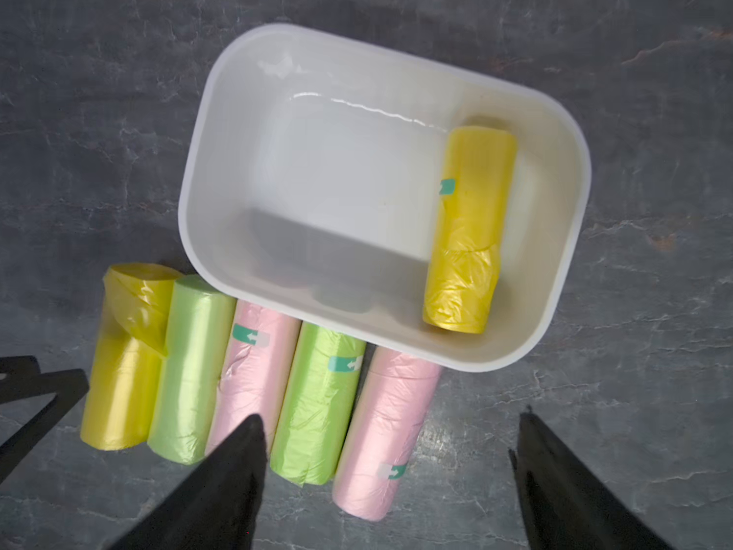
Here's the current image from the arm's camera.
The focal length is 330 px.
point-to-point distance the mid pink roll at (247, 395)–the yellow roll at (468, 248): 187 mm
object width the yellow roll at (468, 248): 45 mm
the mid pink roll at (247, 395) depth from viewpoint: 241 mm
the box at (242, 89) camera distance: 235 mm
